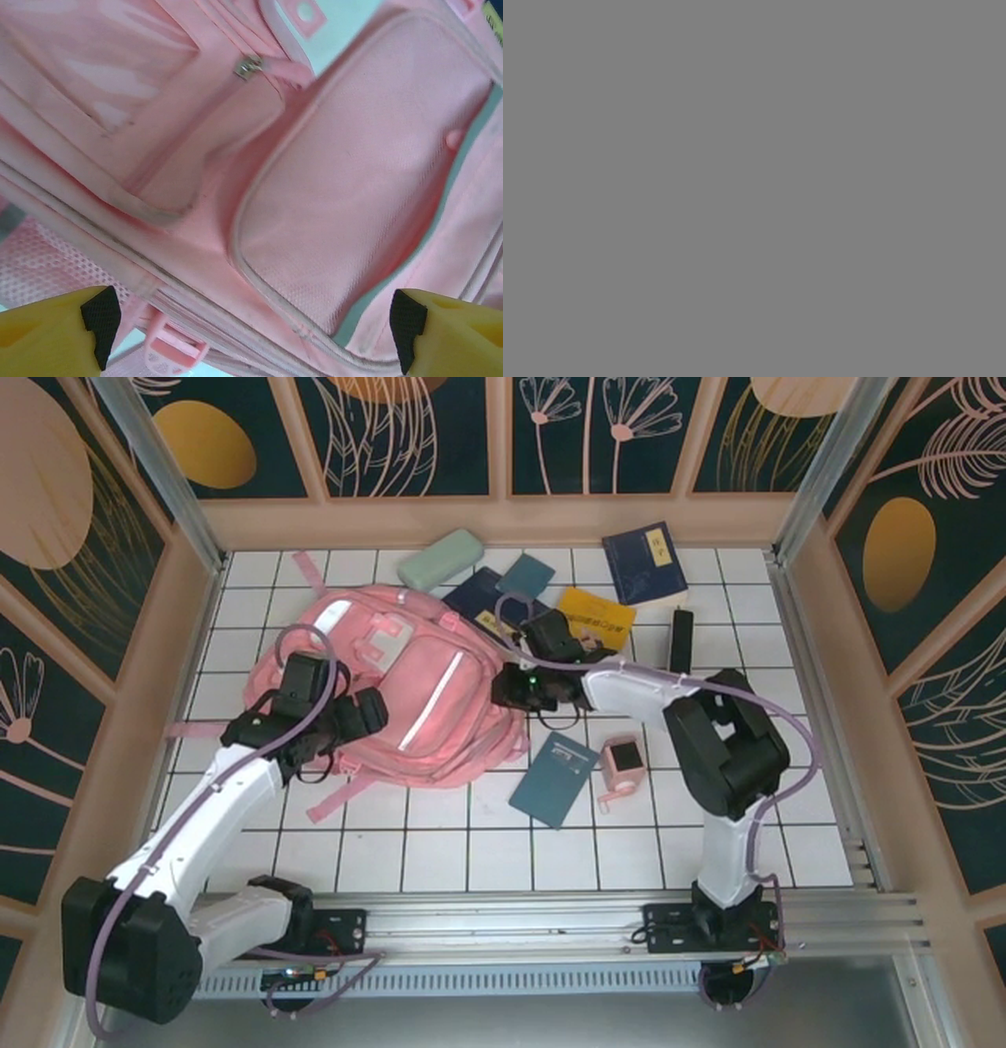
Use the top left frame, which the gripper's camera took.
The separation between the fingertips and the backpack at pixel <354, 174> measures 11.5 centimetres.
